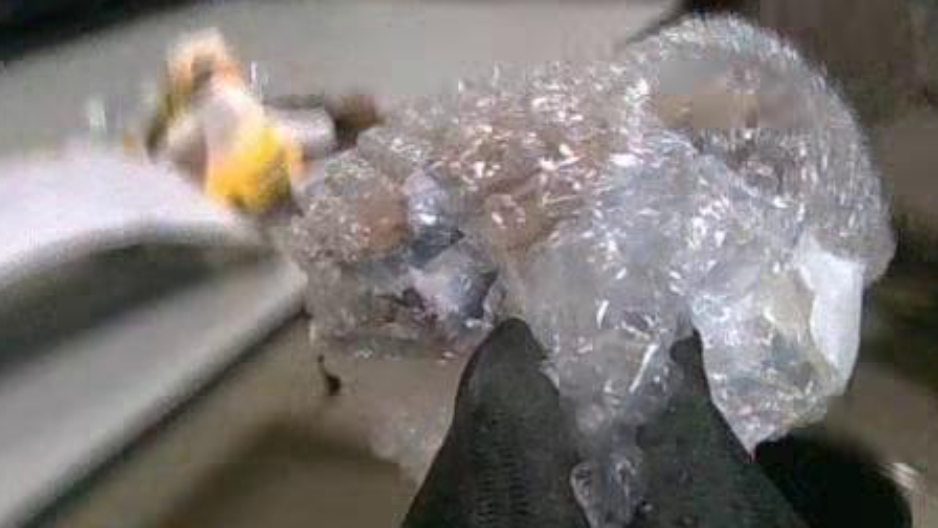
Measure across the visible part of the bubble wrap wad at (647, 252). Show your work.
Physical size ≈ 9.1 cm
Opposite edges: (320, 342), (880, 190)
Size in pixels = √((880 - 320)² + (342 - 190)²) = 580 px
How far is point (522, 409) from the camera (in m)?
0.074
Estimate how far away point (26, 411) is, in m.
0.376
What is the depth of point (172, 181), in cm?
46.3
